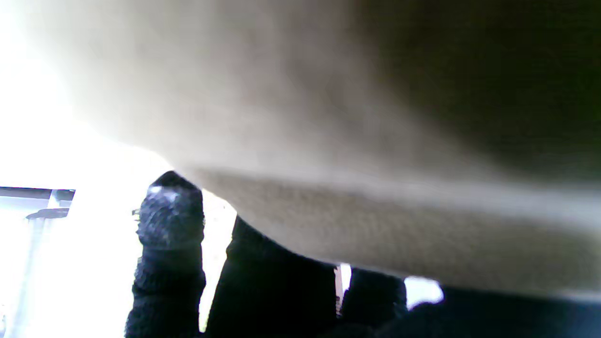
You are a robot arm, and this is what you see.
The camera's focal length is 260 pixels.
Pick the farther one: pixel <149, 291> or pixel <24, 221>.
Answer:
Pixel <24, 221>
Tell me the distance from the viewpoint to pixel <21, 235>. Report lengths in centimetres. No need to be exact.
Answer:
~39 centimetres
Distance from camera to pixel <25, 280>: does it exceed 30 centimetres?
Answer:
Yep
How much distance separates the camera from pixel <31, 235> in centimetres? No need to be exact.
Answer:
~40 centimetres
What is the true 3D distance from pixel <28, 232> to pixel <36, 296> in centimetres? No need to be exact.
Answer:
~10 centimetres
